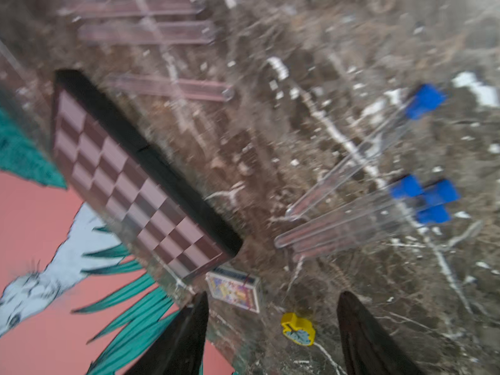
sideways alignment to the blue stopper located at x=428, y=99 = right 4 in
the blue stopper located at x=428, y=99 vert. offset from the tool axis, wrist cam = up 3 in
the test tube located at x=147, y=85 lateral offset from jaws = left 5 in
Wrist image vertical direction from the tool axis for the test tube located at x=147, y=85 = up
